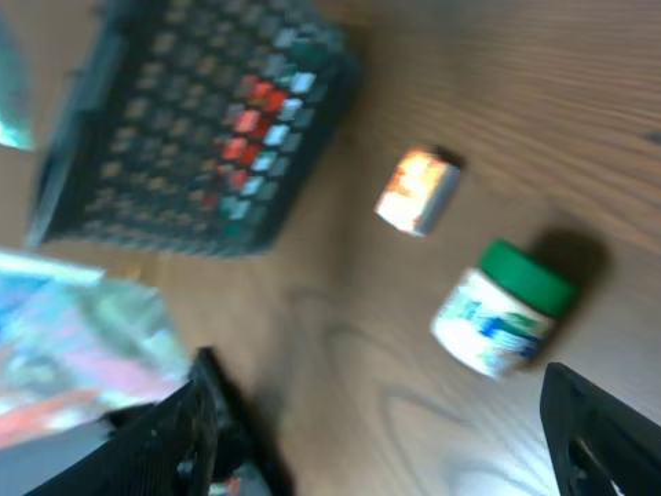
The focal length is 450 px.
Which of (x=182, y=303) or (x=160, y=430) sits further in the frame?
(x=182, y=303)

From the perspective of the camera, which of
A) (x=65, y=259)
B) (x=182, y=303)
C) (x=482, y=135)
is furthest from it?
(x=65, y=259)

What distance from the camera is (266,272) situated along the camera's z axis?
66.3cm

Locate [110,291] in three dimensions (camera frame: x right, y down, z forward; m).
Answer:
(-0.473, 0.094, 1.008)

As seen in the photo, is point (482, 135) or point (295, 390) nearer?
point (482, 135)

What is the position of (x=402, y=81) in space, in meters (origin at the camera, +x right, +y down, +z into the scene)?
(0.088, -0.199, 0.529)

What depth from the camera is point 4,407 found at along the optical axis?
995mm

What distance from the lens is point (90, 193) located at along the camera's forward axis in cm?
49.9

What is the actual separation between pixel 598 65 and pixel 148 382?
1.133m

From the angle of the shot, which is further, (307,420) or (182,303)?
(182,303)

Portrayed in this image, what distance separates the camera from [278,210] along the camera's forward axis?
2.083 ft

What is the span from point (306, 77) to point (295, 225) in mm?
196

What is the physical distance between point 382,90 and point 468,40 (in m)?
0.127

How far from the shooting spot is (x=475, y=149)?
41.7cm

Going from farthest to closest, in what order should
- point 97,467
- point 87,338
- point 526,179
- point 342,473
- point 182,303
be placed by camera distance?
1. point 87,338
2. point 182,303
3. point 342,473
4. point 526,179
5. point 97,467

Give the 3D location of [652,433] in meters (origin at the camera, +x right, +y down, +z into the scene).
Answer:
(0.047, 0.027, 0.061)

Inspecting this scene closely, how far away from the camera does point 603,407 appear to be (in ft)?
0.227

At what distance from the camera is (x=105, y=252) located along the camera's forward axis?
97.0 centimetres

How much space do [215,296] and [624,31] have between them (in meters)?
0.665

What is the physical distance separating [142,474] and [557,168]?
362 mm

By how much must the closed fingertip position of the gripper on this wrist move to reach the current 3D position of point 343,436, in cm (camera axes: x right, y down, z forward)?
(0.7, 15.9, 36.5)

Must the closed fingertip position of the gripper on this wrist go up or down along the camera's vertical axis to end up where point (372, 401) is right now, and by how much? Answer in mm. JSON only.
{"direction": "down", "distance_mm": 118}

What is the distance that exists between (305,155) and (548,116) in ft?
1.086

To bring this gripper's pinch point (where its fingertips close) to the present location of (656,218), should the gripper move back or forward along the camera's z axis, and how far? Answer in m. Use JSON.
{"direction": "forward", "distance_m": 0.187}

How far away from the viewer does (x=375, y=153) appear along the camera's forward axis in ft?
1.754

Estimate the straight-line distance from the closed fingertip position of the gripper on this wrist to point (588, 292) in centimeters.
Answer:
27.4

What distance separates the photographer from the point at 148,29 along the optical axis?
44.5 cm
